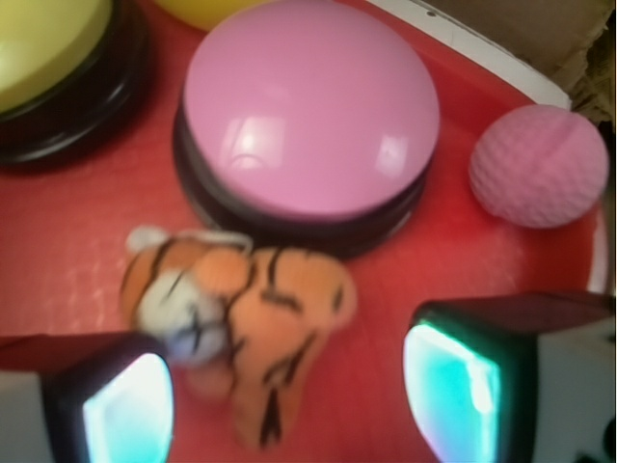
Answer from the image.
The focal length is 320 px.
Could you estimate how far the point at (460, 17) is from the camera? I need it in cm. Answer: 15.3
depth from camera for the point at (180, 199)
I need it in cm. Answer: 11.3
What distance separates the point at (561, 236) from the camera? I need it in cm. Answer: 10.9
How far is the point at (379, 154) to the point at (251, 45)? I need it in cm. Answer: 4.5
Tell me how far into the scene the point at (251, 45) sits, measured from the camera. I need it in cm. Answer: 8.3
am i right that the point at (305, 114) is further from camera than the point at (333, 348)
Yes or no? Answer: no
